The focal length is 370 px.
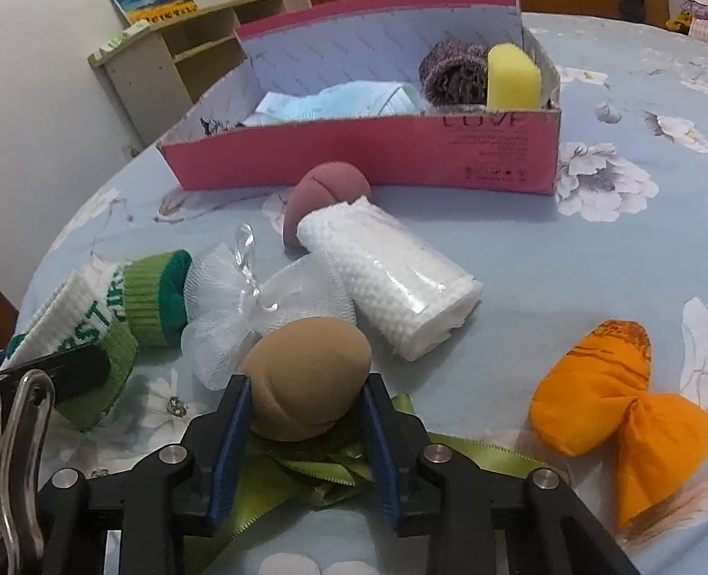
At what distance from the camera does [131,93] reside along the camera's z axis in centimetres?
115.6

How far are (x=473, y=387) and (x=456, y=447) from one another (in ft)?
0.098

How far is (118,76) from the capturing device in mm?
1095

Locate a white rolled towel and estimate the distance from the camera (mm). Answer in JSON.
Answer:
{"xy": [398, 277], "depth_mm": 138}

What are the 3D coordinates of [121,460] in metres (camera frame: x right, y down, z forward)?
(-0.099, 0.077, 0.124)

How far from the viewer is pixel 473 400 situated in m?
0.124

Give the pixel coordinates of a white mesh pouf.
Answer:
(236, 313)

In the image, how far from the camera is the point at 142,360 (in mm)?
167

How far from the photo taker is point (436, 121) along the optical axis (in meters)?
0.171

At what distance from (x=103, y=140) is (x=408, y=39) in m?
1.458

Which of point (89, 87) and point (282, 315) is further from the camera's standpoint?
point (89, 87)

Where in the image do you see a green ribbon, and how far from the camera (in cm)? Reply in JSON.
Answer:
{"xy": [308, 463], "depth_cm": 10.8}

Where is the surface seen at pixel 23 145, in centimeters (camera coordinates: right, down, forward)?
(-116.5, -52.9, 84.4)

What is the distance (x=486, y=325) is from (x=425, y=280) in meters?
0.033

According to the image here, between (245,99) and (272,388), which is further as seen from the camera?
(245,99)

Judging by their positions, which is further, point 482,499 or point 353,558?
point 353,558

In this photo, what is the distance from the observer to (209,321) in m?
0.139

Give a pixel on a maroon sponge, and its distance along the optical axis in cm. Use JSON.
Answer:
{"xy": [326, 197], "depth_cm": 17.7}

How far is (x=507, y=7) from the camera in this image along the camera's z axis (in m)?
0.215

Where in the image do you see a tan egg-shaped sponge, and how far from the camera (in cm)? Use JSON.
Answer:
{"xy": [305, 388], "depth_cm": 10.7}

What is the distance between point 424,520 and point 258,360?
0.072 metres

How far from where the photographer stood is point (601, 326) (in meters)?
0.113
